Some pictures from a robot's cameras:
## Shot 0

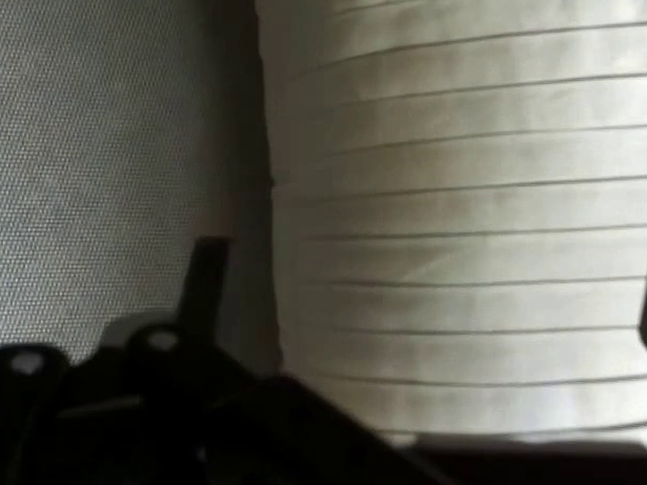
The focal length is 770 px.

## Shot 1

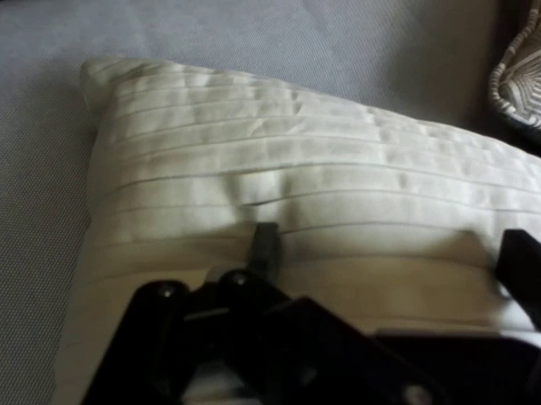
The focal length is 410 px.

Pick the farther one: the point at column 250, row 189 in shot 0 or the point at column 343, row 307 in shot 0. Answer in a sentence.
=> Checking the point at column 250, row 189 in shot 0 against the point at column 343, row 307 in shot 0, the farther from the camera turns out to be the point at column 250, row 189 in shot 0.
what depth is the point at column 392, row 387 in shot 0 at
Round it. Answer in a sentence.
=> The point at column 392, row 387 in shot 0 has a depth from the camera of 0.20 m.
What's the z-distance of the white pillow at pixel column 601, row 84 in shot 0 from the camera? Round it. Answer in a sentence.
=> Measured from the camera, the white pillow at pixel column 601, row 84 in shot 0 is 0.21 m away.
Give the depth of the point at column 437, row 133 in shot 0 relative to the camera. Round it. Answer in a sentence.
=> The depth at the point at column 437, row 133 in shot 0 is 0.20 m.
